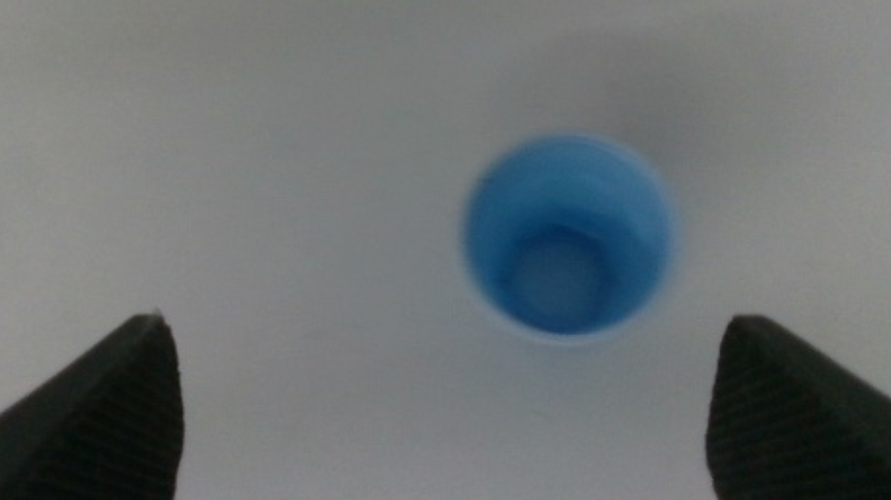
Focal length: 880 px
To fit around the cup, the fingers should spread 67 mm.
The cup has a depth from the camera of 353 mm.
